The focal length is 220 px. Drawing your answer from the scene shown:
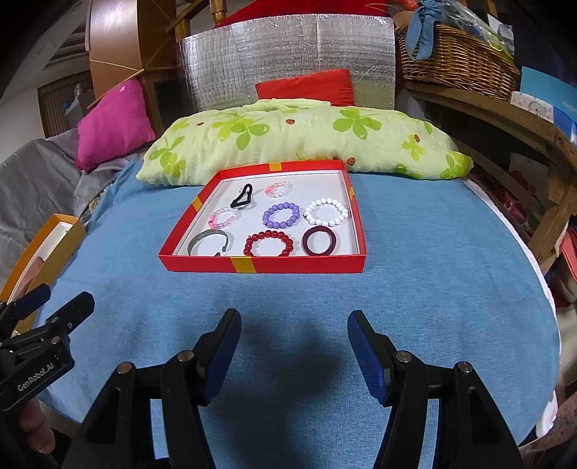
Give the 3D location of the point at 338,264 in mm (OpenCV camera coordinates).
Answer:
(51, 12, 242)

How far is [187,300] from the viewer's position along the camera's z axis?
0.24 meters

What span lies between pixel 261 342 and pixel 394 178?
411 mm

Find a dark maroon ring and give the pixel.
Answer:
[321,241]

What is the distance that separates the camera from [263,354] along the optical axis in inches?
7.55

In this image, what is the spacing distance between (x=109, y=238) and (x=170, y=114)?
80.5cm

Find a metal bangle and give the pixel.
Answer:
[208,242]

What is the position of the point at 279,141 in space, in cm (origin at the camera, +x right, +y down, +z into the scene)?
(-2.5, -22.3, 39.9)

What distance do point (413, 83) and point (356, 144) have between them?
2.087 ft

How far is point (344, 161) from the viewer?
1.324 ft

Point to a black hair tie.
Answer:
[243,197]

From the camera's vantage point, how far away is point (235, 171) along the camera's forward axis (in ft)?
1.46

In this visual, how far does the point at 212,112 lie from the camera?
55.6 centimetres

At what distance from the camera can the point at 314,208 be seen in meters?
0.34

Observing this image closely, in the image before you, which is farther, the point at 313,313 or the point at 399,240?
the point at 399,240

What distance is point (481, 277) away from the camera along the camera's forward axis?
0.22m

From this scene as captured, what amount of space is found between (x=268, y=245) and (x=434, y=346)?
0.763 ft

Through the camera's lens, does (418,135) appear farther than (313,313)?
Yes

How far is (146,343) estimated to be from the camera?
0.20 metres

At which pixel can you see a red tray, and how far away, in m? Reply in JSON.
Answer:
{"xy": [263, 264], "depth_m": 0.250}

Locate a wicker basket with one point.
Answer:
[458, 61]

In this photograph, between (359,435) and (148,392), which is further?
(359,435)
